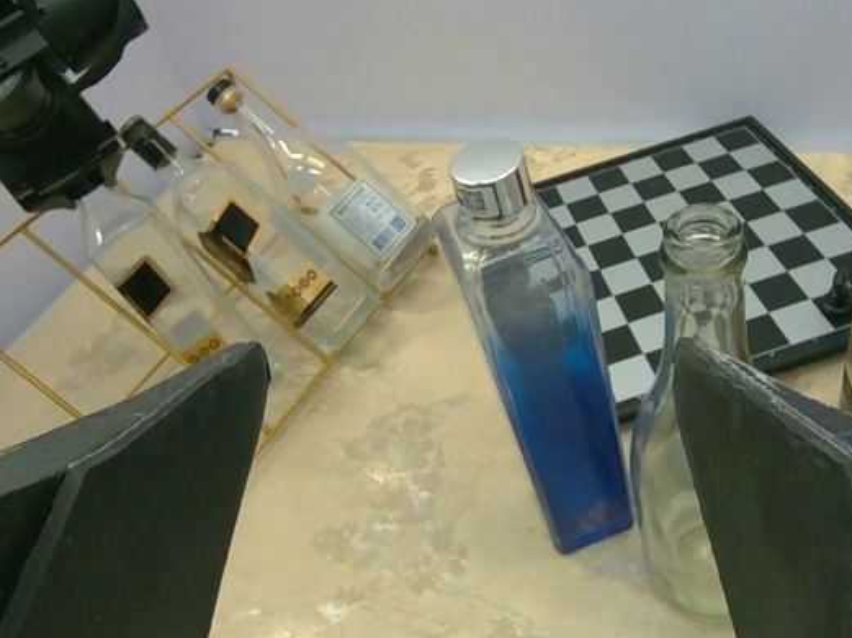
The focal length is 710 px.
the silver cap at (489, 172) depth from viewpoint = 30.4 cm
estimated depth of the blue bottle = 31.6 cm
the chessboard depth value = 71.6 cm
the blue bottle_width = 5.6 cm
